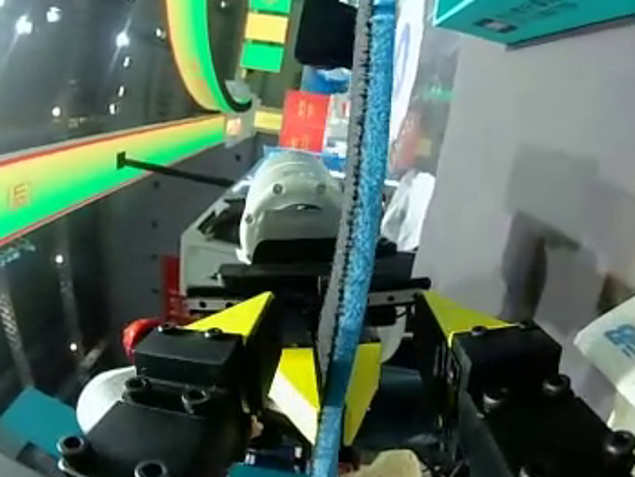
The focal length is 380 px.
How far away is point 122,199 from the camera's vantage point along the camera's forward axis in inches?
294.37

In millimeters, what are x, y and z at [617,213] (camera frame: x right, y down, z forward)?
(286, -7, 290)

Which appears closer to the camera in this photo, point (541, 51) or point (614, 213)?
point (614, 213)

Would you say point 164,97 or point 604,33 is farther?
point 164,97

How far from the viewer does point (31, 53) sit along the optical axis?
4051 mm

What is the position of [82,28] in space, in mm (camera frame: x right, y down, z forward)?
(-3983, -3163, 4797)

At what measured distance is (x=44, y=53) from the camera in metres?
4.286

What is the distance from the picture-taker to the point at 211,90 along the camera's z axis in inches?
290.18

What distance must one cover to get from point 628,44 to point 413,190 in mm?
3502

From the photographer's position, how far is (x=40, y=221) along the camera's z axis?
508.2 cm

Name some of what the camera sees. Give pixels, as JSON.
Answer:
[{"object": "insole", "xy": [366, 102]}]

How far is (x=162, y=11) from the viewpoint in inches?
253.03

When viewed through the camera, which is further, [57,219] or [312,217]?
[57,219]

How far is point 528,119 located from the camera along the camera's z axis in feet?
1.562

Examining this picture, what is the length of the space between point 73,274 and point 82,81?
3509 mm

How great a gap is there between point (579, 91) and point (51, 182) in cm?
669.9

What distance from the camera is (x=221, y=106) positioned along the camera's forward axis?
25.055ft

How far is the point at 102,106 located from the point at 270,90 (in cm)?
341.3
